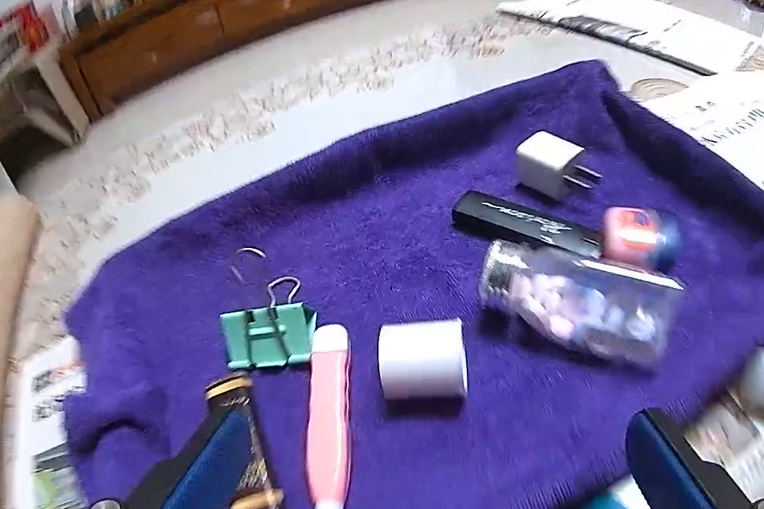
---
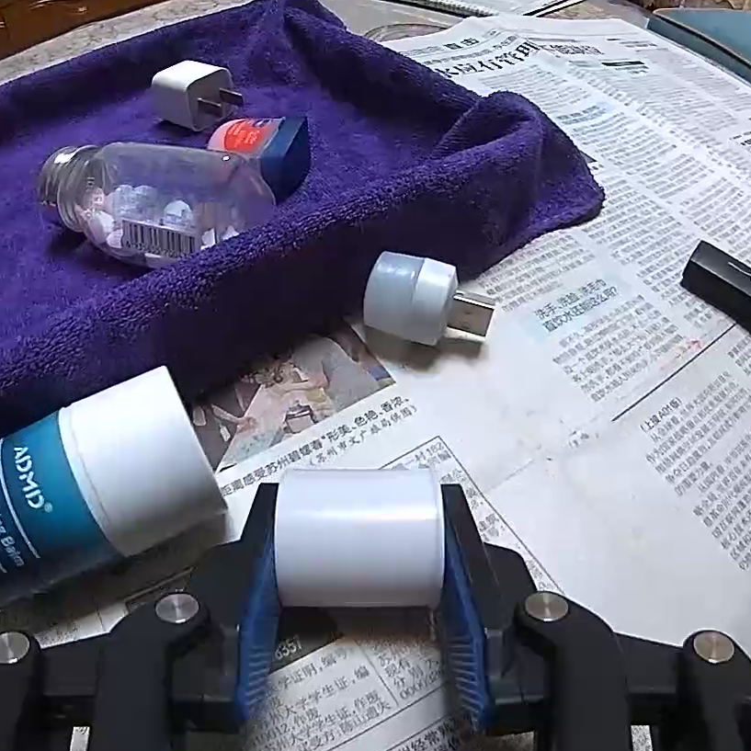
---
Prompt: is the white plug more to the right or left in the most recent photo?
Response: left

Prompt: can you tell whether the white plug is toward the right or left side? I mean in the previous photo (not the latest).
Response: right

